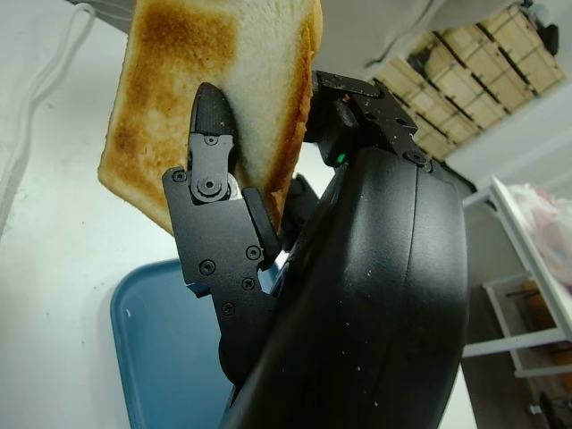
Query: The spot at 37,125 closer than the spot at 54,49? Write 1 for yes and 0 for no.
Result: 1
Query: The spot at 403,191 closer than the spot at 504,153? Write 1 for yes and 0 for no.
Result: 1
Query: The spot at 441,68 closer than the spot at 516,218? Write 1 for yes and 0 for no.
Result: 0
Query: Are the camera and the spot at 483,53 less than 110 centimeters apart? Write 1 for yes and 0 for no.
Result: 0
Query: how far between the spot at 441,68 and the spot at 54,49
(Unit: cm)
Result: 282
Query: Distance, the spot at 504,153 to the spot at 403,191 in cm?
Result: 362
